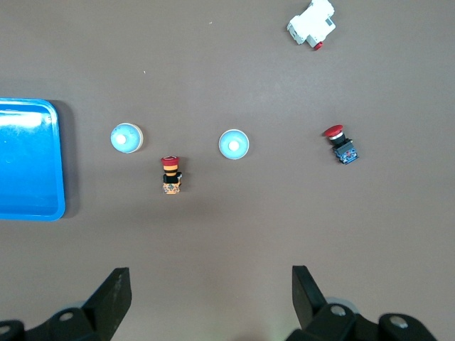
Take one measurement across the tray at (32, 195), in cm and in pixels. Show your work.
Physical span ~ 26.1 cm
Opposite edges: (32, 99), (32, 219)
Apparent span = 219 - 99 = 120 px
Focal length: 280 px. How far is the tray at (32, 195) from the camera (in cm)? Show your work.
Distance from the camera = focal length * physical span / apparent span = 280 * 26.1 / 120 = 60.9 cm
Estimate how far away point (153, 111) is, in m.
0.582
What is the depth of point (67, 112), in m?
0.588
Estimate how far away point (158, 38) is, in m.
0.555
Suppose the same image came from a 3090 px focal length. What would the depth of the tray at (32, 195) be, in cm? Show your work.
Distance from the camera = focal length * physical span / apparent span = 3090 * 26.1 / 120 = 672.1 cm
